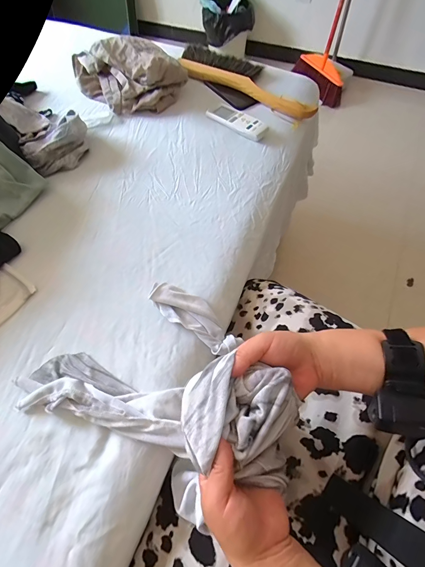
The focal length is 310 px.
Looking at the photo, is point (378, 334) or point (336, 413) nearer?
point (378, 334)

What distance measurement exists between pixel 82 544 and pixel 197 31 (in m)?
2.703

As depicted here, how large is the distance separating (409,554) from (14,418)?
0.466 m

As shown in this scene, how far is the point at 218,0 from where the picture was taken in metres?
1.865

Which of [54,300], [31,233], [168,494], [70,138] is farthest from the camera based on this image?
[70,138]

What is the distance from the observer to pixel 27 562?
35.4cm

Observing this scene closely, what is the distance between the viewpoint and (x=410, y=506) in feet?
0.925

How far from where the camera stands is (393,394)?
29.5cm

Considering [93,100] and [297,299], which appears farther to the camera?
[93,100]

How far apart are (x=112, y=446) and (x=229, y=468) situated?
8.04 inches

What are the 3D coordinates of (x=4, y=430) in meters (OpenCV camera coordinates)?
(-0.282, 0.199, 0.418)

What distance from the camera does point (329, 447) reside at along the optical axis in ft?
1.294

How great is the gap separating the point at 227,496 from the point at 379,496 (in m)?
0.181

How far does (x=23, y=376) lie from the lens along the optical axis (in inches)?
17.45

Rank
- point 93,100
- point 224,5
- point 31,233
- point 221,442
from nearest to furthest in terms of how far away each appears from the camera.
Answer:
point 221,442, point 31,233, point 93,100, point 224,5

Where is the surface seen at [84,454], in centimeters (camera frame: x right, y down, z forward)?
(-16.8, 22.4, 40.5)

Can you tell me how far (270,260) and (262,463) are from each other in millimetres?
625

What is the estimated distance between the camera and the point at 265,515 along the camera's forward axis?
0.280 m

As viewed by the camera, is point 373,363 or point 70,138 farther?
point 70,138

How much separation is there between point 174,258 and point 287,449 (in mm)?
339

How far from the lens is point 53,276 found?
52.6 cm

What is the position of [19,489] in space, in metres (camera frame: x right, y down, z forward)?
(-0.242, 0.258, 0.387)

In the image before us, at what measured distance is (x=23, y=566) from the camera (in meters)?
0.353
